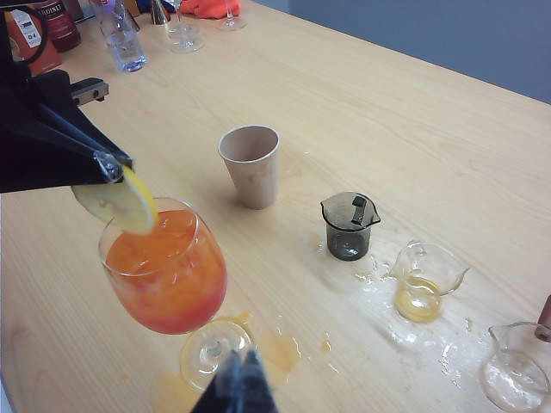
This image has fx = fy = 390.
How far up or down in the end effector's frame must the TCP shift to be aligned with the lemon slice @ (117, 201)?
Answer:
Down 4.4 cm.
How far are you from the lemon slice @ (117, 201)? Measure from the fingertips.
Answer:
About 17.9 cm.
